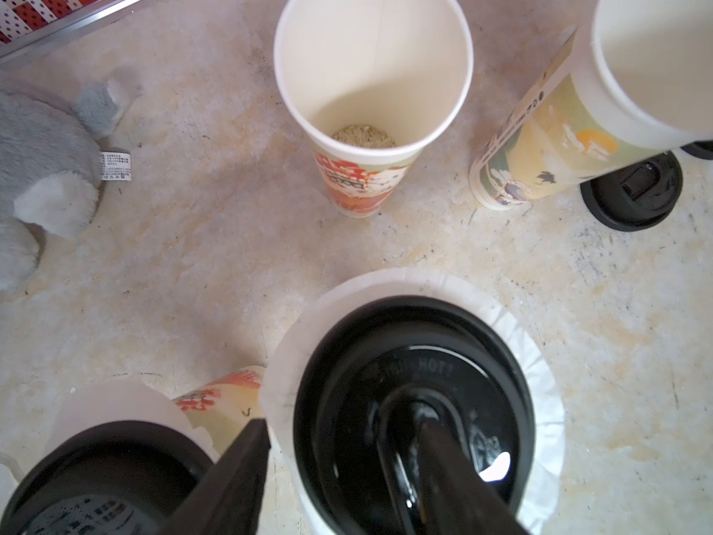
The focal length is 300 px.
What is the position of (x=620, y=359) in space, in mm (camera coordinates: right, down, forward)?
(251, 82, 302)

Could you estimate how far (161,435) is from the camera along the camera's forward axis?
0.113 metres

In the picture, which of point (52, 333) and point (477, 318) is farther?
point (52, 333)

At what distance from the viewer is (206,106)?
30.1 centimetres

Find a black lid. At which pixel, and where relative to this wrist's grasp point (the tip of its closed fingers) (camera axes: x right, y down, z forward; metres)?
(408,352), offset (0.023, -0.023, 0.008)

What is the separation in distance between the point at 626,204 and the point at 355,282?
303 millimetres

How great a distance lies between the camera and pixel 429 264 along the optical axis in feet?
0.984

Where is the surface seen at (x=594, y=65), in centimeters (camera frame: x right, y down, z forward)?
(10.8, -8.6, 14.2)

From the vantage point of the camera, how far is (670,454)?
29.7cm

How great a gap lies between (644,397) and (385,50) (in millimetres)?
367

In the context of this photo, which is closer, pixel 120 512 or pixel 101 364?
pixel 120 512

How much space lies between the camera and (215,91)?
0.303 m

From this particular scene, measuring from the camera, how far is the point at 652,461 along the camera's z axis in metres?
0.296

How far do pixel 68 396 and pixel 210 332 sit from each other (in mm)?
146

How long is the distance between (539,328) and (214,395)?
0.947ft

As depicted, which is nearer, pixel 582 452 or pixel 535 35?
pixel 582 452

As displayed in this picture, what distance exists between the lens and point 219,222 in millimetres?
293

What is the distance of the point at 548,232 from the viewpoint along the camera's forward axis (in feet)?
1.010
